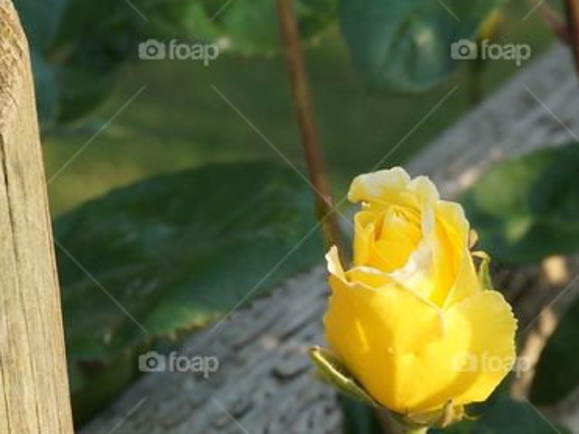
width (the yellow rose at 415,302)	1.7 inches.
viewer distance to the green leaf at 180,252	32.4 inches.
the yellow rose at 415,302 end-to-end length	2.5 inches.
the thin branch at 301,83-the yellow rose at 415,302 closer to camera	The yellow rose.
